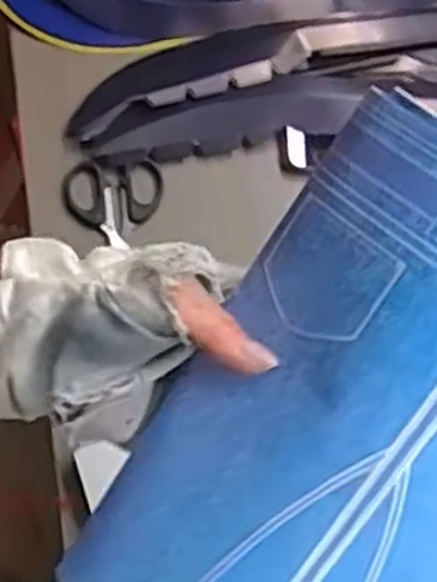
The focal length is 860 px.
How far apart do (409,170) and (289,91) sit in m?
0.36

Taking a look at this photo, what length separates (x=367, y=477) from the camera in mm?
378

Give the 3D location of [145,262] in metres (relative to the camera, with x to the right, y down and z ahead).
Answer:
(-0.032, -0.013, 0.378)

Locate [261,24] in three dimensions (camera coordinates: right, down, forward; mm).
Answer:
(37, -225, 706)

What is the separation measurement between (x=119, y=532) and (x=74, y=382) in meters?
0.09

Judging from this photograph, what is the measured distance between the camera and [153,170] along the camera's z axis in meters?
0.66

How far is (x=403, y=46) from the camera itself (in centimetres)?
70.4

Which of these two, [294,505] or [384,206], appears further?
[294,505]

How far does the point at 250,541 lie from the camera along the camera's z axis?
1.309ft

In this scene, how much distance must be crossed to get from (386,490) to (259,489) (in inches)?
2.13

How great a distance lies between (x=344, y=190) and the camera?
361 millimetres

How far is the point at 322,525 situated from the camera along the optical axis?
1.275 feet

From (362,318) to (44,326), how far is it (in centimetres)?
13.7

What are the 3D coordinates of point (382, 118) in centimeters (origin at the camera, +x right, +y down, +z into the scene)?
(6.8, -7.1, 34.9)

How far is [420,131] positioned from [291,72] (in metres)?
0.37

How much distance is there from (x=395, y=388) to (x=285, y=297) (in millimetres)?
58

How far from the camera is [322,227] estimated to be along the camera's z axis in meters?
0.37

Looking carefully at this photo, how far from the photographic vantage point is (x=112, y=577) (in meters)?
0.43

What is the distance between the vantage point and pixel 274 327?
38.4 centimetres
